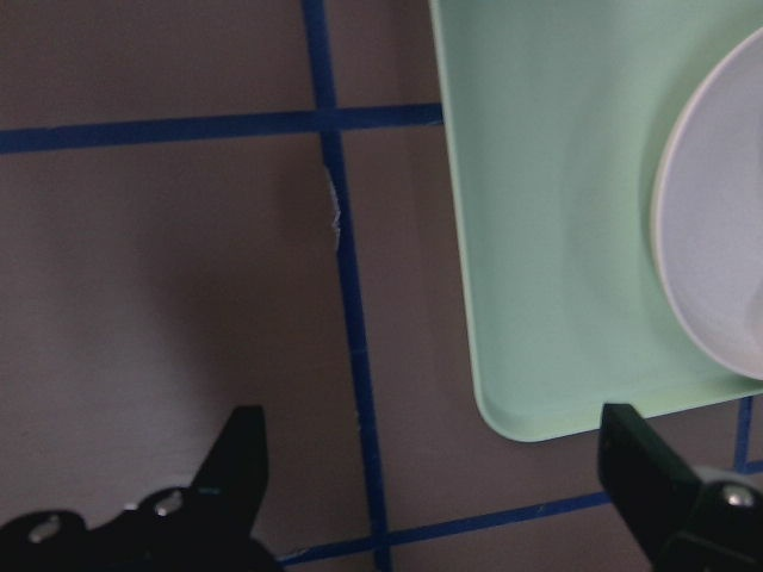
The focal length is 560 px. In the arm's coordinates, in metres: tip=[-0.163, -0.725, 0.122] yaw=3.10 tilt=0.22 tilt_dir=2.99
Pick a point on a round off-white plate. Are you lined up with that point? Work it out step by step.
Round off-white plate: at (708, 185)
Spot straight below the gripper: (363, 303)
Offset right in the picture ~ 0.186 m
Offset up in the picture ~ 0.055 m
Picture right, in the arm's axes = (cos(yaw), sin(yaw)) = (cos(3.10), sin(3.10)) = (-0.999, 0.042)
Picture up, in the arm's axes = (-sin(yaw), cos(yaw)) = (-0.042, -0.999)
Move = offset right * picture right + offset up * picture up = 0.186 * (-0.999, 0.042) + 0.055 * (-0.042, -0.999) = (-0.188, -0.047) m
Goal = tip + move = (-0.163, -0.725) + (-0.188, -0.047) = (-0.351, -0.772) m
Length of the move = sqrt((-0.188)**2 + (-0.047)**2) = 0.194 m
Lined up (within 0.02 m)? 0.194 >= 0.02, so no
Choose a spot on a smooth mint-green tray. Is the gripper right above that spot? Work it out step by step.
Smooth mint-green tray: at (565, 92)
Spot straight below the gripper: (363, 303)
Offset right in the picture ~ 0.102 m
Offset up in the picture ~ 0.102 m
Picture right, in the arm's axes = (cos(yaw), sin(yaw)) = (cos(3.10), sin(3.10)) = (-0.999, 0.042)
Picture up, in the arm's axes = (-sin(yaw), cos(yaw)) = (-0.042, -0.999)
Move = offset right * picture right + offset up * picture up = 0.102 * (-0.999, 0.042) + 0.102 * (-0.042, -0.999) = (-0.106, -0.098) m
Goal = tip + move = (-0.163, -0.725) + (-0.106, -0.098) = (-0.269, -0.823) m
Length of the move = sqrt((-0.106)**2 + (-0.098)**2) = 0.144 m
Lined up (within 0.02 m)? 0.144 >= 0.02, so no
